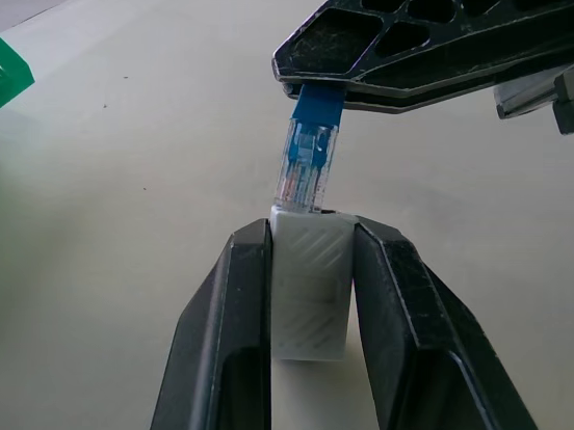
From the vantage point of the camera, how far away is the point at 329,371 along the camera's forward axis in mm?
99

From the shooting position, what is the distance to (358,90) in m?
0.087

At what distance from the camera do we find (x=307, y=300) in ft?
0.310

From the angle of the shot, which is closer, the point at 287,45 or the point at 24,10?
the point at 287,45

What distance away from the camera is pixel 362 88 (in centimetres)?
8.6

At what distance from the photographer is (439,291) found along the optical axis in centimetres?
6.7

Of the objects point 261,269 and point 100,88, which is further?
point 100,88

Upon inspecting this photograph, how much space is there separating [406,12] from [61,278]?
0.113 meters

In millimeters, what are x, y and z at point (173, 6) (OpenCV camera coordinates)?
(-80, -147, 283)

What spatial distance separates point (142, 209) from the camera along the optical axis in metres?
0.141

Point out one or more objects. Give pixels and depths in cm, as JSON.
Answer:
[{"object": "white coupler", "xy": [310, 289], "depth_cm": 9.4}]

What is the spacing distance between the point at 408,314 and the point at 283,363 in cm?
4.6

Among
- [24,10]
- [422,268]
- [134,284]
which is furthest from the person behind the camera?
[24,10]

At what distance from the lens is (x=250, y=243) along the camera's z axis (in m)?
0.082

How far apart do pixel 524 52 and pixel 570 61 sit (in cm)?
1.4

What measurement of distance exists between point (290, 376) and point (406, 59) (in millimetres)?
74

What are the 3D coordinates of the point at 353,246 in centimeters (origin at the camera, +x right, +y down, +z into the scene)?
(1.5, 0.7, 9.3)

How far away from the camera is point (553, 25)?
7.3cm
